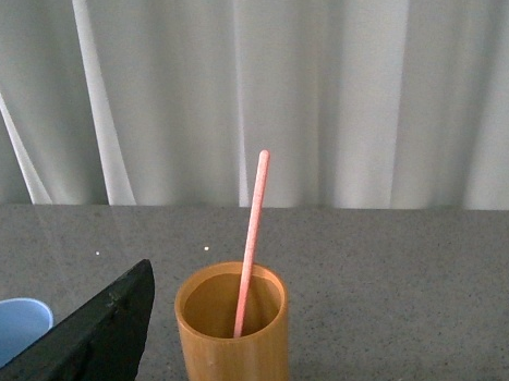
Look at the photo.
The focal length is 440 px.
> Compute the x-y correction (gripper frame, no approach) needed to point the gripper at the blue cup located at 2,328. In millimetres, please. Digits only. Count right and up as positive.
(-236, -208)
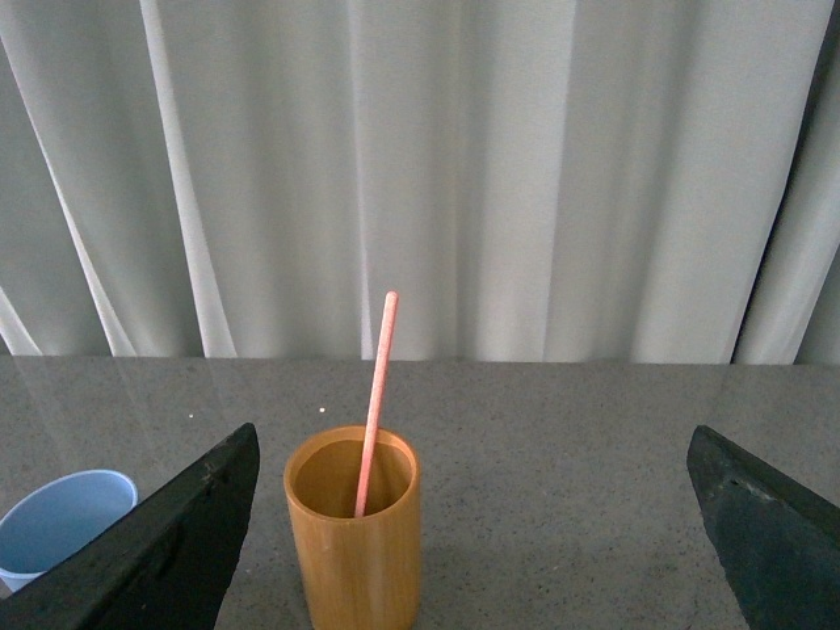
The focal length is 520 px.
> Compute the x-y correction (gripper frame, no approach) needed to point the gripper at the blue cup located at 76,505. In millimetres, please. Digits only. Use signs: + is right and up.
(-236, -207)
